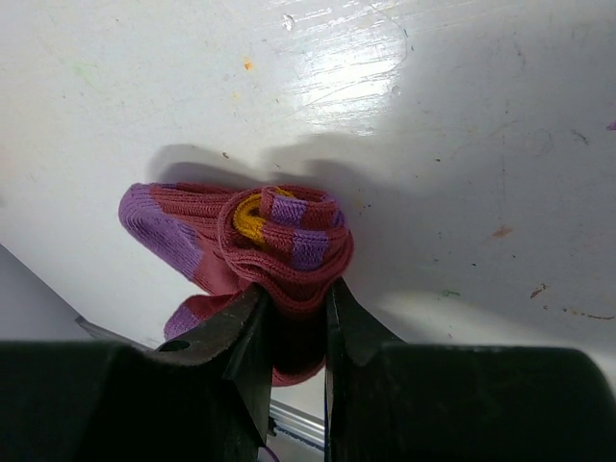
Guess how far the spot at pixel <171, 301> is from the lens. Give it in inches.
12.5 inches
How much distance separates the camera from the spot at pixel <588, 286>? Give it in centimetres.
11.3 centimetres
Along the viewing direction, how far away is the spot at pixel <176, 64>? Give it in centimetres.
13.0 centimetres
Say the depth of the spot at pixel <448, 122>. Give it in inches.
3.9 inches
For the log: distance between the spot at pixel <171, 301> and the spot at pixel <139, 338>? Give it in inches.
8.9 inches
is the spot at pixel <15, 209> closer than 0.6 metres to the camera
yep
